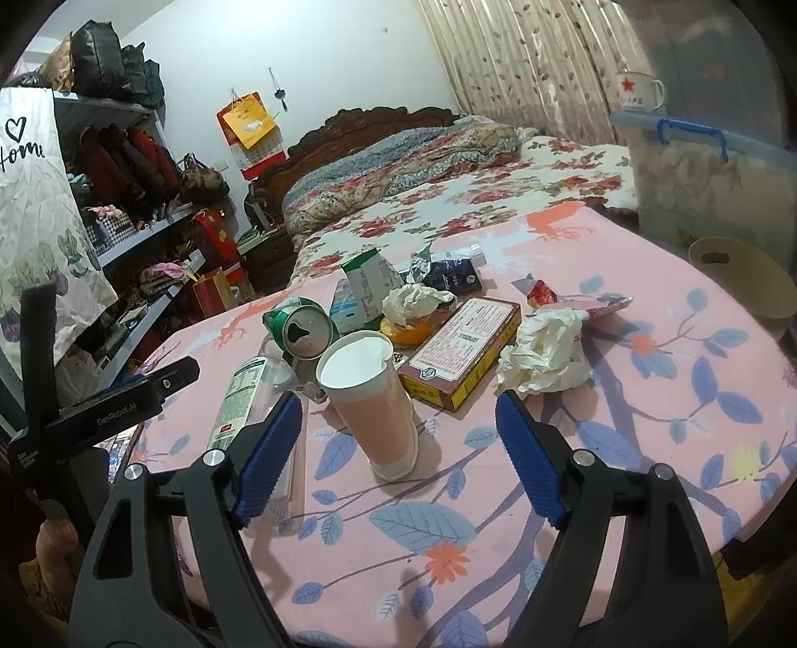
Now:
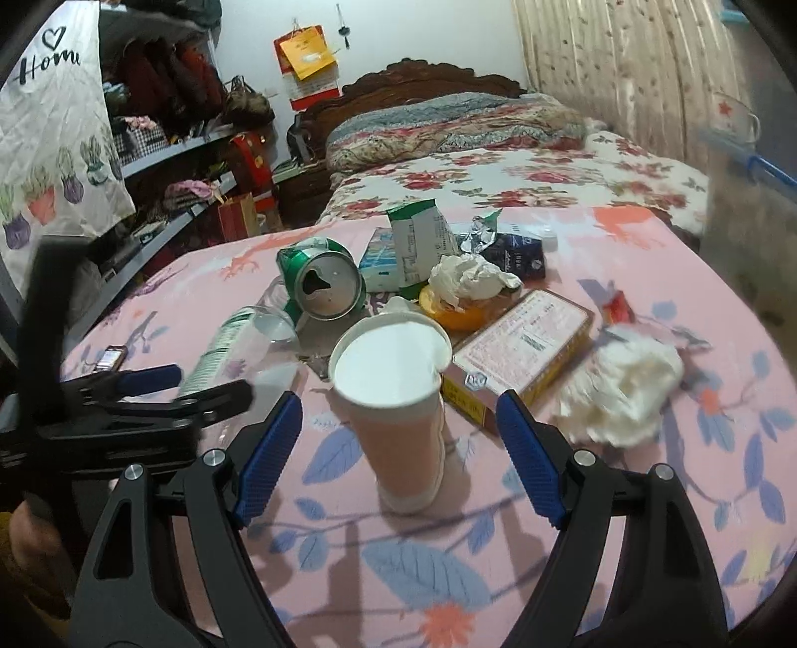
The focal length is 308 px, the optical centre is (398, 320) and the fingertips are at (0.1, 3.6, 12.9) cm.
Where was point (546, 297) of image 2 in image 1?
[478, 302]
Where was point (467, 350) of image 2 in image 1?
[419, 355]
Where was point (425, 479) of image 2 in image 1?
[401, 448]
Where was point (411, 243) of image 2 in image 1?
[365, 286]
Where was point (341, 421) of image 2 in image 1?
[337, 430]
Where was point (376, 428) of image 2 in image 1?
[350, 407]
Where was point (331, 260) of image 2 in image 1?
[306, 313]
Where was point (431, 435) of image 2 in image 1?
[393, 410]
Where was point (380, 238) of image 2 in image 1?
[343, 287]
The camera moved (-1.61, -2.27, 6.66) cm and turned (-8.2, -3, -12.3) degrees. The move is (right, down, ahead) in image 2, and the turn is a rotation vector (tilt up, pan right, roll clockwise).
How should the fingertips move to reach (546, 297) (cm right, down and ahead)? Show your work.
Match in image 1: (478, 302)
Lens distortion: too large to triangulate
Estimated depth ≈ 22.4 cm
Right of the camera ≈ 11.8 cm
Down from the camera ≈ -1.8 cm
From the fingertips = (right, down, depth) - fingertips = (11.8, -1.8, 22.4) - (0.1, 3.6, 12.9) = (11.7, -5.4, 9.5) cm
Between the fingers? no
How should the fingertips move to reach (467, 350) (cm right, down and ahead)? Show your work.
Match in image 1: (419, 355)
Lens distortion: small
Corrected for the turn = (419, 355) rotated by (8.2, 3, 12.3) degrees = (432, 317)
Parallax in x = 432 - 467 = -35 px
Pixels from centre = 432 - 398 = 34 px
Depth = (focal length · move right - pixels from centre · move ahead) / parallax = (308 · (-1.61) - 34 · 6.66) / (-35) = (-495.88 - 226.44) / (-35) = -722.32 / (-35) = 20.6 cm
Right of the camera = (x - centre x) · depth / focal length = (467 - 398) · 20.6 / 308 = 4.6 cm
Down from the camera = (y - centre y) · depth / focal length = (350 - 320) · 20.6 / 308 = 2.0 cm
From the fingertips = (right, down, depth) - fingertips = (4.6, 2.0, 20.6) - (0.1, 3.6, 12.9) = (4.5, -1.6, 7.7) cm
Between the fingers? no
